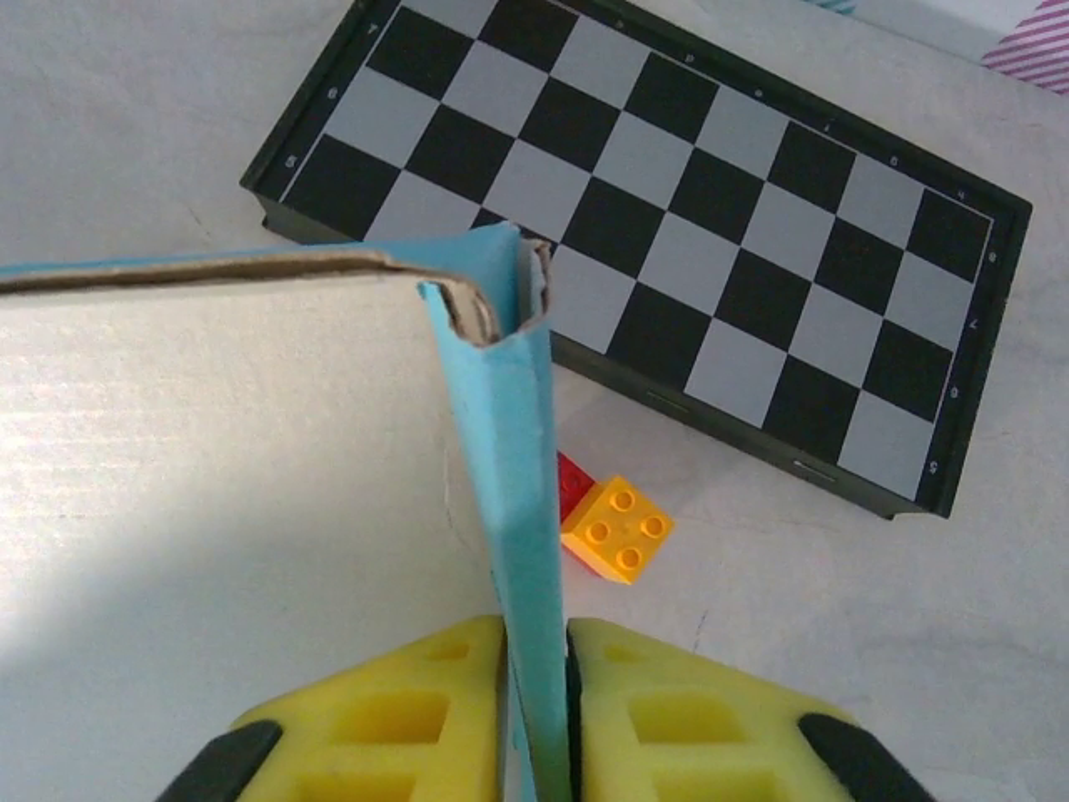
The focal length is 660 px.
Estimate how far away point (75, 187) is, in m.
0.32
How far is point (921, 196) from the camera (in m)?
0.34
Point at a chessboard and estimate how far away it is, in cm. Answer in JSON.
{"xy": [670, 218], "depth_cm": 31.4}
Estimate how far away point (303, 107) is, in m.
0.30
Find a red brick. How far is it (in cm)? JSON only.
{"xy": [573, 485], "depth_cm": 30.1}
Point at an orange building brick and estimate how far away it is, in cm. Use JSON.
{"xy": [618, 527], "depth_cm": 26.3}
